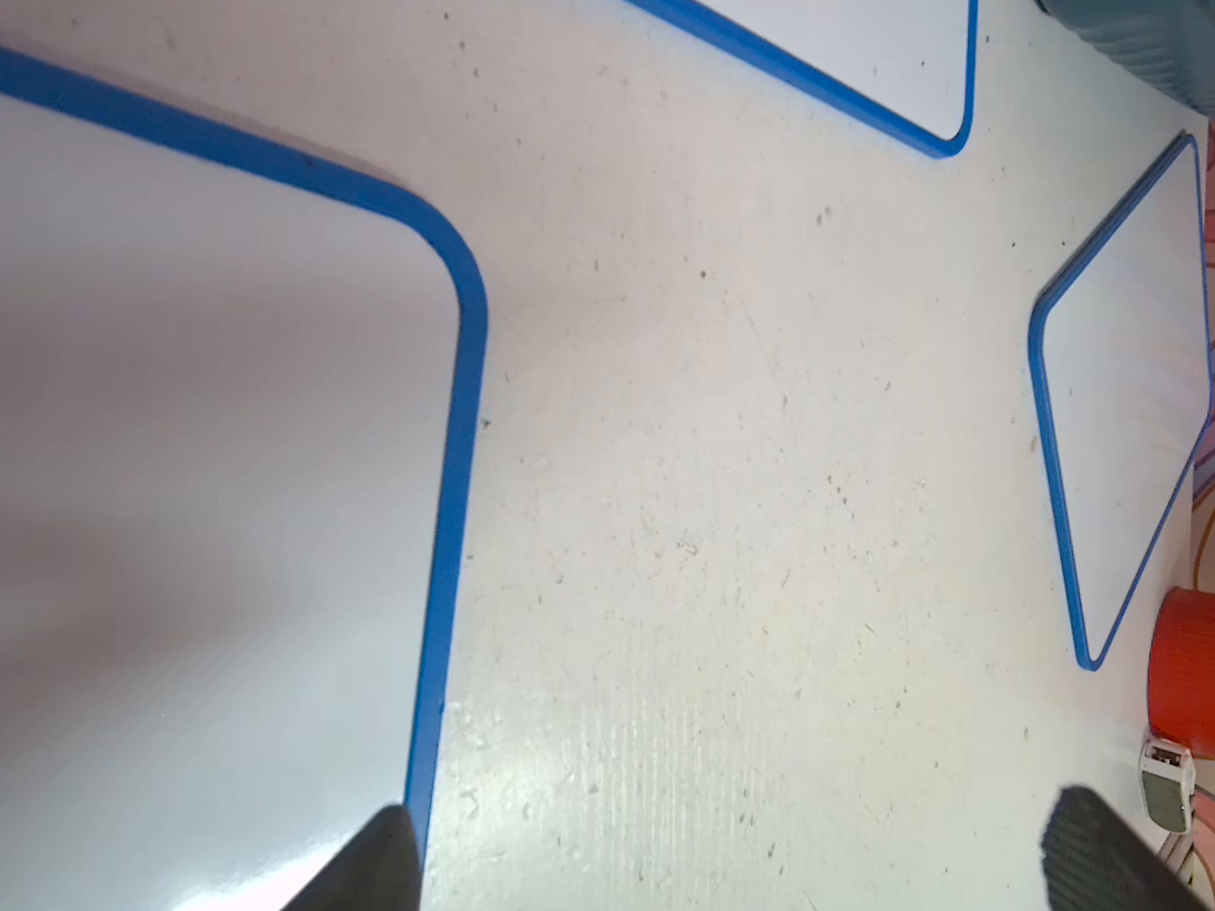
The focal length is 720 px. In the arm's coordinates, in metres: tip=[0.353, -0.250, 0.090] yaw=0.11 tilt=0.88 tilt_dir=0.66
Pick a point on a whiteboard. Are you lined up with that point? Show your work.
Whiteboard: at (1117, 329)
Going straight down, the gripper lands at: (447, 693)
Gap right in the picture ≈ 0.400 m
Gap up in the picture ≈ 0.091 m
Picture right, in the arm's axes = (cos(yaw), sin(yaw)) = (cos(0.11), sin(0.11)) = (0.994, 0.110)
Picture up, in the arm's axes = (-sin(yaw), cos(yaw)) = (-0.110, 0.994)
Move = gap right × picture right + gap up × picture up = 0.400 × (0.994, 0.110) + 0.091 × (-0.110, 0.994) = (0.388, 0.134) m
Target = tip + move = (0.353, -0.250) + (0.388, 0.134) = (0.741, -0.116) m
Distance to move = √(0.388² + 0.134²) = 0.410 m
Lined up (within 0.02 m)? 0.410 ≥ 0.02, so no
